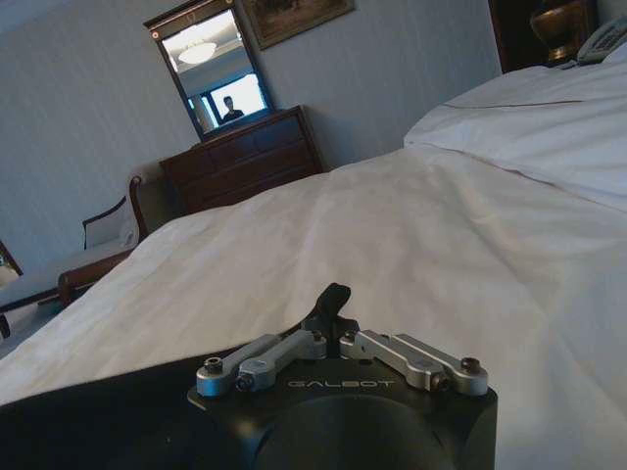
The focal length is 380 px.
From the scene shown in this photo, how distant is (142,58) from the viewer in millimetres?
3119

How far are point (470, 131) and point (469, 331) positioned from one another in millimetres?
604

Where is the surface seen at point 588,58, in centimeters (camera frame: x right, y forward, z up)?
(110.9, 151.6, 71.8)

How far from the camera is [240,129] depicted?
2801mm

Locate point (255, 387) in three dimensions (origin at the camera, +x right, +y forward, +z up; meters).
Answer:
(-0.017, 0.119, -0.047)

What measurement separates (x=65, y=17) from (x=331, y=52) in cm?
214.8

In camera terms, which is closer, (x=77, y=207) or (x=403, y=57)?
(x=403, y=57)

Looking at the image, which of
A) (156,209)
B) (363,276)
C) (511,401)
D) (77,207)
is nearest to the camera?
(511,401)

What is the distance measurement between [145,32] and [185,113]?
67.3 centimetres

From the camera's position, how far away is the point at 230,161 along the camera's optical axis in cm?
287.5

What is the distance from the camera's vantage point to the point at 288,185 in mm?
1314

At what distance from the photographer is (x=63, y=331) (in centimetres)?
74.2

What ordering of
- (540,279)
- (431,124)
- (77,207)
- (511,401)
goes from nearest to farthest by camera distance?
(511,401) < (540,279) < (431,124) < (77,207)

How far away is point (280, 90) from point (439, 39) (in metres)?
1.305

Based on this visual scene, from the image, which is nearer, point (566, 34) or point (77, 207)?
point (566, 34)

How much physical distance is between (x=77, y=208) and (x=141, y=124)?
1.052 metres

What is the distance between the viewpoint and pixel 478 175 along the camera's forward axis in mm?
682

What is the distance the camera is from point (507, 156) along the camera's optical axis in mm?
649

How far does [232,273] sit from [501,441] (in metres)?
0.525

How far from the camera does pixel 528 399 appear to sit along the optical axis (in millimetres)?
257

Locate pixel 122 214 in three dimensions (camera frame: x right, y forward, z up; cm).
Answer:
(-166.9, 342.1, 20.9)

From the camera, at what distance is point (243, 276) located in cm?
65.9

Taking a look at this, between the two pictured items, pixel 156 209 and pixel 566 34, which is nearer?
pixel 566 34
